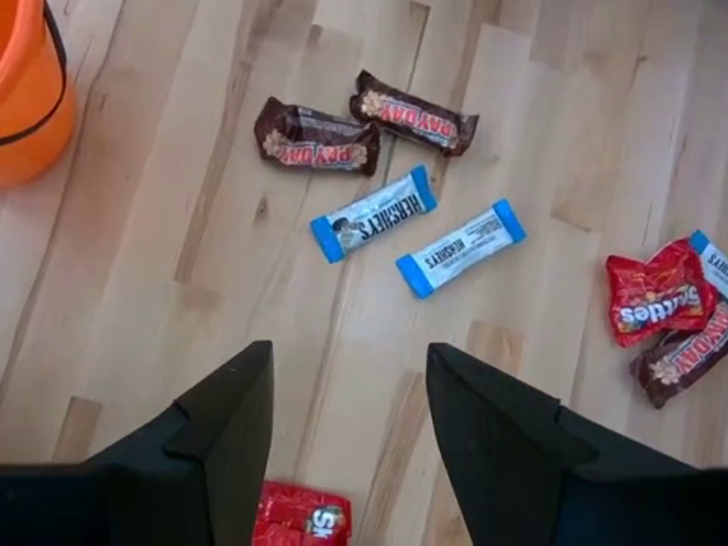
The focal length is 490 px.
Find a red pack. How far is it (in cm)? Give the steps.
Pixel: (662, 293)
Edges: (611, 303), (706, 280)
Apparent size = sqrt((706 - 611)^2 + (303 - 280)^2) = 98 px
Real size: about 7.0 cm
Distance = focal length * real size / apparent size = 490 * 7.0 / 98 = 35.0 cm
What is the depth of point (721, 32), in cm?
40.7
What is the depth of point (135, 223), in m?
0.357
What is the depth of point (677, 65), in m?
0.401
